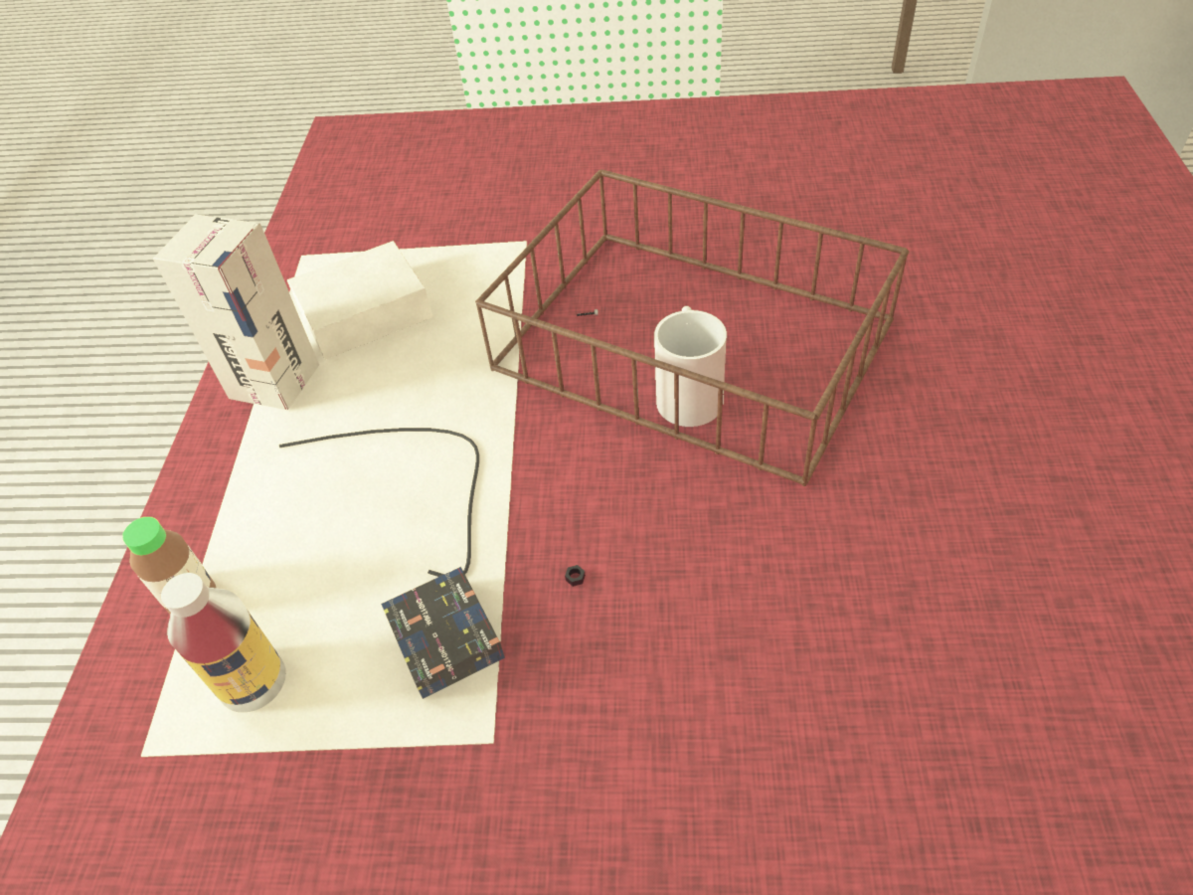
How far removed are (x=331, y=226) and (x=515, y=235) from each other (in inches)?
9.86

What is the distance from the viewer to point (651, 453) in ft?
3.007

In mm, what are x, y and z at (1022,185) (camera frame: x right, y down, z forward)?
(539, -331, 1161)

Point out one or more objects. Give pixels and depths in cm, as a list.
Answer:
- nut (574, 571): 82.9 cm

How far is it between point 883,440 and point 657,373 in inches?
9.15

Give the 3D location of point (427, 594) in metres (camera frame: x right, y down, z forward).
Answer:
(-0.146, 0.127, 0.794)

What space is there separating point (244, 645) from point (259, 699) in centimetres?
7.1

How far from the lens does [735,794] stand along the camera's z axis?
27.30 inches

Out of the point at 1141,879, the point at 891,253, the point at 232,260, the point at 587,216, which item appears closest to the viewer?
the point at 1141,879

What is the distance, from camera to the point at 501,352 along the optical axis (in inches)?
39.94

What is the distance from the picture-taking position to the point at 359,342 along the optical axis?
1.045m

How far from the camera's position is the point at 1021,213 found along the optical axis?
3.688 feet

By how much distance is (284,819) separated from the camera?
2.313ft

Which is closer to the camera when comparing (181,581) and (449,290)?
(181,581)

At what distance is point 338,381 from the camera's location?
101.5cm

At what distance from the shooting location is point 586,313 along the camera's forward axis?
105.1 cm

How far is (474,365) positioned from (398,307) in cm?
11.5

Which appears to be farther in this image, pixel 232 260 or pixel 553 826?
pixel 232 260
